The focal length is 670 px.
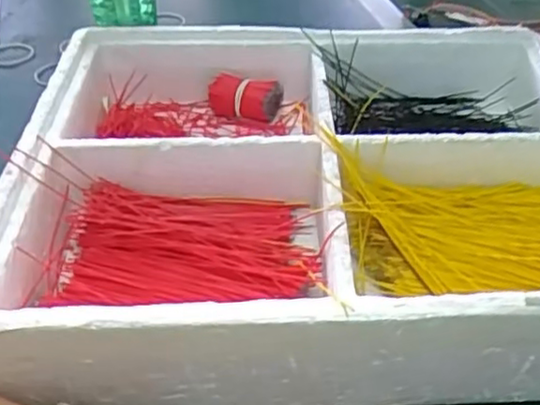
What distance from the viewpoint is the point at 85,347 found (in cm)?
31.6

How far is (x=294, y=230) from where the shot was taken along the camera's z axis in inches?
16.86

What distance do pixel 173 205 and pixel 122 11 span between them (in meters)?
0.276

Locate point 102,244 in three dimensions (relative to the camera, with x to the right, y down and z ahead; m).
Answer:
(-0.103, 0.026, 0.422)

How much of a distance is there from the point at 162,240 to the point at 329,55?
8.60 inches

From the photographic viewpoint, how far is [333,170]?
1.333ft

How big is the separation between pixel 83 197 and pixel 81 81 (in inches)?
4.43

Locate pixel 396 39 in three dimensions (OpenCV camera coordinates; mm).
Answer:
(104, -135, 547)

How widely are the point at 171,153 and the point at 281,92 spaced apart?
14.2cm

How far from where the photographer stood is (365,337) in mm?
314

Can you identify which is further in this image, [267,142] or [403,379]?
[267,142]

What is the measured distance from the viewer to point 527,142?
42.9 cm

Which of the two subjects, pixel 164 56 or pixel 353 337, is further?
pixel 164 56

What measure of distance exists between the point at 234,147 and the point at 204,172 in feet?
0.091

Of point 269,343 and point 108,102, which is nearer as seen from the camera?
point 269,343

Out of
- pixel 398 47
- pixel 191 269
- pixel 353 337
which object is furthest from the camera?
pixel 398 47

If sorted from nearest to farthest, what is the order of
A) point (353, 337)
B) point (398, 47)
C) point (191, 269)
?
1. point (353, 337)
2. point (191, 269)
3. point (398, 47)

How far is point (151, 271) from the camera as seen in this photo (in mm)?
400

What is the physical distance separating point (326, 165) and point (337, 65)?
147 mm

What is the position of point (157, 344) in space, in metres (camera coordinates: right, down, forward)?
(-0.052, 0.066, 0.315)

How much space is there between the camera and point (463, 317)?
30.8 cm

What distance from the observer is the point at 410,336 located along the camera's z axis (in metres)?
0.315

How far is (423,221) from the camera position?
401 mm
